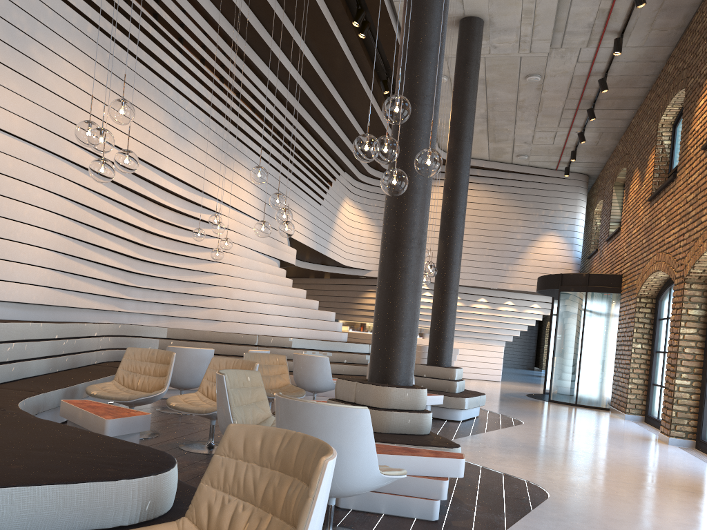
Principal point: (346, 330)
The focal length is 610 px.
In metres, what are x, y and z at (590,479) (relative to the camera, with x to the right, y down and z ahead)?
(2.15, 1.31, 5.36)

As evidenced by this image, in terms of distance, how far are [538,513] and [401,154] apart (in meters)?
2.90

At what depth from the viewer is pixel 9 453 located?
2.18m

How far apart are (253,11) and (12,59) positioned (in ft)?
14.9

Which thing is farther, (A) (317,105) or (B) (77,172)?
(A) (317,105)

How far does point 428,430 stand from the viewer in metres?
4.78

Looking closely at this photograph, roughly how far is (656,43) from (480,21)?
9.74ft

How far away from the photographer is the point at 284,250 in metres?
12.0

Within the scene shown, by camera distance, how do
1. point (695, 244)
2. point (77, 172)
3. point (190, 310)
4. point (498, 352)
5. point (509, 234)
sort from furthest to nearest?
point (498, 352)
point (509, 234)
point (190, 310)
point (695, 244)
point (77, 172)

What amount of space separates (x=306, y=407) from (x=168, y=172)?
5762 mm

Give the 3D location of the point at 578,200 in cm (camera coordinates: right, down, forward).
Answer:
(649, -365, 1705)

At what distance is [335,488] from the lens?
2911 mm

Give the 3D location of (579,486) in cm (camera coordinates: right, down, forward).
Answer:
(194, 129, 507)

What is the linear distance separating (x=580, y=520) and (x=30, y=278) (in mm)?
5082

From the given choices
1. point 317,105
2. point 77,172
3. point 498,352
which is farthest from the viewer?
point 498,352

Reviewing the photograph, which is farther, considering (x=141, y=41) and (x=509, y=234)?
(x=509, y=234)

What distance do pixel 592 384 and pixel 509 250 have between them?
18.8ft

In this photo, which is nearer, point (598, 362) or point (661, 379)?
point (661, 379)

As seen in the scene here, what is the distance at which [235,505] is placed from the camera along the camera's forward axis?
6.52 feet

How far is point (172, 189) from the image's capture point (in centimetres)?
793

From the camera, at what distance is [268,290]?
34.2 feet

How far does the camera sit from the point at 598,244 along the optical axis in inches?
628

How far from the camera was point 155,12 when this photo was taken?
23.9 feet
